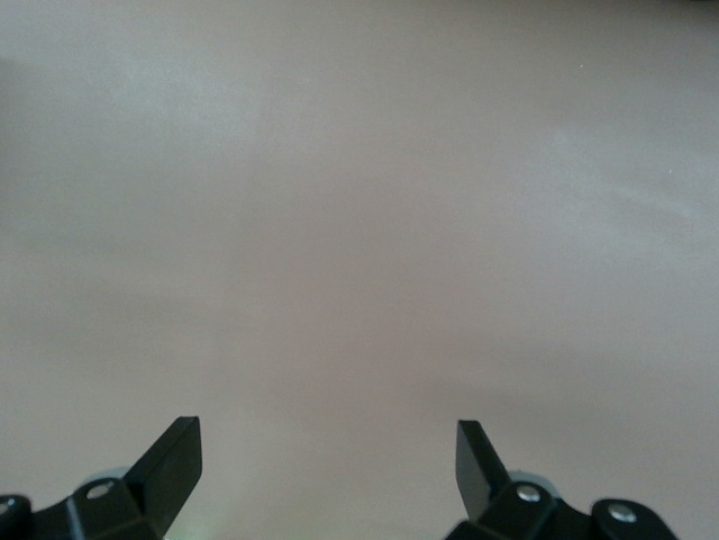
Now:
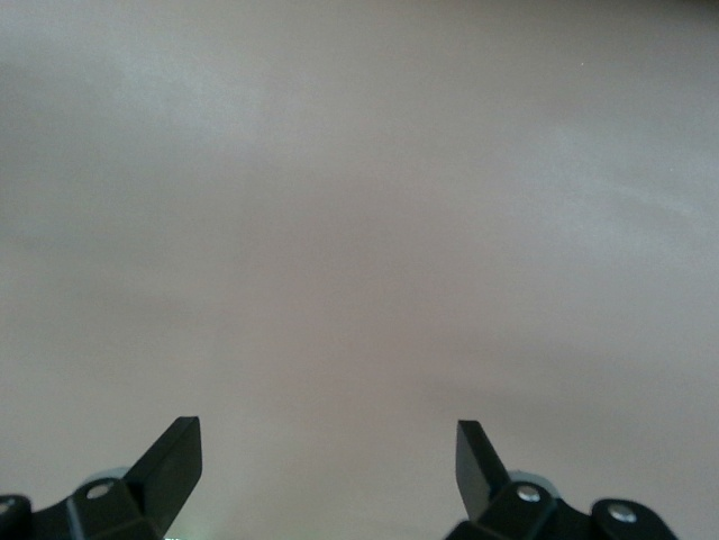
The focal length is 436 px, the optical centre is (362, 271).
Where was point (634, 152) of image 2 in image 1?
[633, 153]
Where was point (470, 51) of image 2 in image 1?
[470, 52]
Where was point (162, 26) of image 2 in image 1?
[163, 27]
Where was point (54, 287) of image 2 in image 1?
[54, 287]
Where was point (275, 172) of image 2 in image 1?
[276, 173]
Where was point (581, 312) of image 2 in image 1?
[580, 312]
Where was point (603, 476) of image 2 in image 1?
[603, 476]
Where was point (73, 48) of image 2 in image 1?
[74, 49]
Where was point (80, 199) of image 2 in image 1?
[80, 200]
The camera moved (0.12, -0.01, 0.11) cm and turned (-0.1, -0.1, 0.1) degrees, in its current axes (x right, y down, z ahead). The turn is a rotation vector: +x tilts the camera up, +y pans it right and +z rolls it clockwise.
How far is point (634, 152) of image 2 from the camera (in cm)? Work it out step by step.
Same point in image 1: (633, 153)
Lens distortion: small
Corrected for the turn = (633, 153) rotated by (0.1, 0.1, -0.1) degrees = (634, 152)
Shift in x = 634 - 634 = 0 px, too small to triangulate
Depth by eye: about 52.3 cm
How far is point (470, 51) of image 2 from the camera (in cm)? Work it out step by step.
Same point in image 1: (470, 52)
Lens distortion: small
Corrected for the turn = (470, 52) rotated by (0.1, 0.1, -0.1) degrees = (471, 51)
Shift in x = 471 - 470 = 1 px, too small to triangulate
Depth by eye: about 51.2 cm
